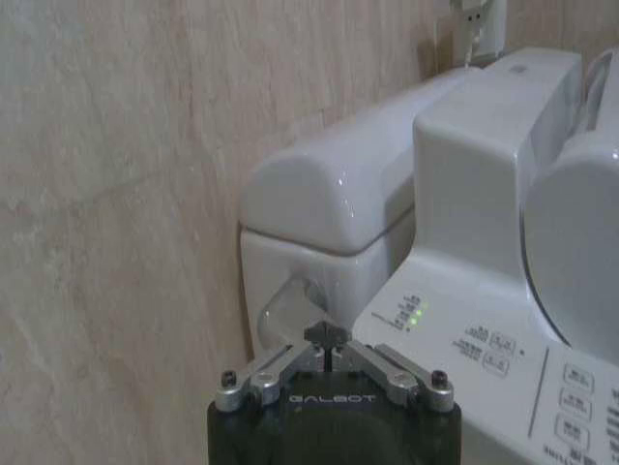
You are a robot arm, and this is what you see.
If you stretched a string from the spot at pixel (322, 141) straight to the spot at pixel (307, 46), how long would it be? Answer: About 21.3 cm.
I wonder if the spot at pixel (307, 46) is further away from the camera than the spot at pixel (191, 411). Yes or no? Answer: Yes.
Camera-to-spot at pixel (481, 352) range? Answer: About 16.5 cm.
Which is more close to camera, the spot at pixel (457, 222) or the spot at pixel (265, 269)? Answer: The spot at pixel (457, 222).
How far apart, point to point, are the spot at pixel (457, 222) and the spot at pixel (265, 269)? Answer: About 18.0 cm.
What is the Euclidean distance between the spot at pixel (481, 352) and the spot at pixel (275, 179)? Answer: About 19.2 cm.
